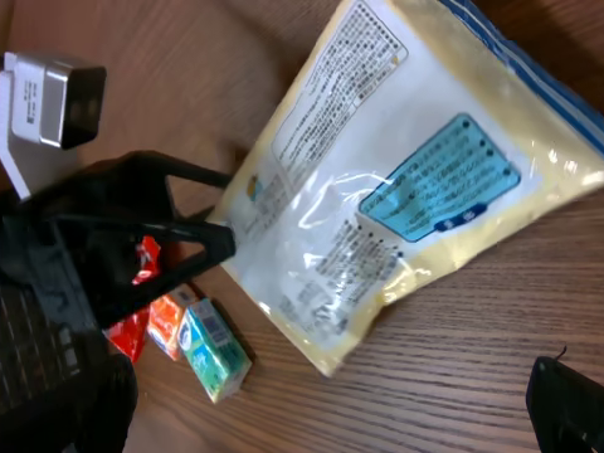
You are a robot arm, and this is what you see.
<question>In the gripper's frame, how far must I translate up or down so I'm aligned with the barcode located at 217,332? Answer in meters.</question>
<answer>Shift 0.154 m down.</answer>
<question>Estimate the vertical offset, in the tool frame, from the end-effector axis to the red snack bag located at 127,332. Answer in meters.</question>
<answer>It's 0.213 m down in the gripper's frame.</answer>
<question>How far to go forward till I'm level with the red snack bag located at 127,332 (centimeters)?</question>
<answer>I'd say 27.4 cm.</answer>
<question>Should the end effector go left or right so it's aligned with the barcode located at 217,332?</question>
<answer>Left, I think.</answer>
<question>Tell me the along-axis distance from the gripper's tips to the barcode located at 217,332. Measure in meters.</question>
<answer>Estimated 0.203 m.</answer>
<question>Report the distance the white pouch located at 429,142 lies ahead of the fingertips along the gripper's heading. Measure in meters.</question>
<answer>Looks like 0.084 m.</answer>
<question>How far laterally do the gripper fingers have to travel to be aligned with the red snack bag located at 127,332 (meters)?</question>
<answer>From here, 0.220 m left.</answer>
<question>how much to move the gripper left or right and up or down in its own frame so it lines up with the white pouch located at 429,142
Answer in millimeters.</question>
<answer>It's 37 mm right and 35 mm up.</answer>
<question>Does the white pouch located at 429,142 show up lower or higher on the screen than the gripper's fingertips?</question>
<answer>In the photo, the white pouch located at 429,142 appears higher than the gripper's fingertips.</answer>
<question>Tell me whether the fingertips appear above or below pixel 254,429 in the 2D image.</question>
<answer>In the 2D image, the fingertips are above pixel 254,429.</answer>
